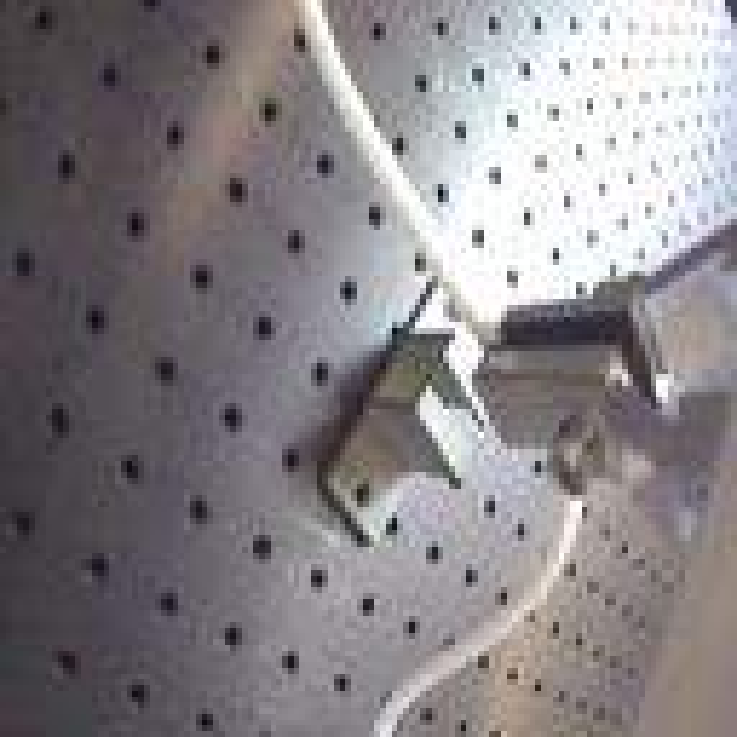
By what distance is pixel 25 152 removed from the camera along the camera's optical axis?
0.491 feet

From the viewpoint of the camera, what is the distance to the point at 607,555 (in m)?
0.330

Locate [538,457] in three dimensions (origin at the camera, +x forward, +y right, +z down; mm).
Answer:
(287, 80, 31)

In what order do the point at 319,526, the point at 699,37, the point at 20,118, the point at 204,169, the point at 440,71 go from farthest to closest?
the point at 699,37, the point at 440,71, the point at 319,526, the point at 204,169, the point at 20,118

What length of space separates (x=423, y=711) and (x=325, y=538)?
8.3cm

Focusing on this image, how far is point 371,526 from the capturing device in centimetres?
22.3

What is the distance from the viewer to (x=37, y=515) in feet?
0.509

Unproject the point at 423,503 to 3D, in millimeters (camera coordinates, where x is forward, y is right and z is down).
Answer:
(243, 20, 40)

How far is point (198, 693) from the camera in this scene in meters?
0.186

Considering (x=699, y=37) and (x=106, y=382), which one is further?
(x=699, y=37)

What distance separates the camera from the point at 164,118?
0.573 feet

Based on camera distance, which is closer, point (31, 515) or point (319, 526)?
point (31, 515)

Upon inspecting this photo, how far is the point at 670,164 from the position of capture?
0.372m

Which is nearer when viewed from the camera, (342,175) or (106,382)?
(106,382)

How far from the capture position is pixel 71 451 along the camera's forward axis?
161 mm

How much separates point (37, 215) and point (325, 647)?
0.149 m

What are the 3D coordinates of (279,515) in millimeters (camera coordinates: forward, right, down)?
(204, -32, 37)

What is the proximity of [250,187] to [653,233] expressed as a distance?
0.273m

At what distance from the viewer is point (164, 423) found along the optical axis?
178mm

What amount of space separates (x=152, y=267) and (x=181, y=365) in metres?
0.025

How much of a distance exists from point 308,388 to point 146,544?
0.224ft

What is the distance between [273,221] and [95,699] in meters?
0.131

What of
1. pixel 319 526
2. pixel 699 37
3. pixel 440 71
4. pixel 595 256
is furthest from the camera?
pixel 699 37
